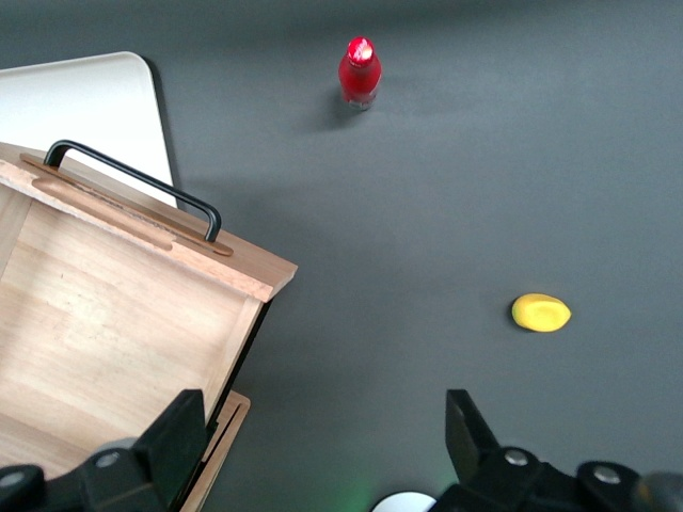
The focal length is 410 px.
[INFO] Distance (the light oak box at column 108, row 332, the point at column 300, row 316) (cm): 28
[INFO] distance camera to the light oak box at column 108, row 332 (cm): 45
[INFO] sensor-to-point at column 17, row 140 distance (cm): 62
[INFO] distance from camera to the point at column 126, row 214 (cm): 35
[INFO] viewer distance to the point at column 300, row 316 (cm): 65
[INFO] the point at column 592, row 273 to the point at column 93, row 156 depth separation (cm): 28
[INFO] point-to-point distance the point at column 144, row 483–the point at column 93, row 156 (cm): 36
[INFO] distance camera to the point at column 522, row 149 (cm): 61
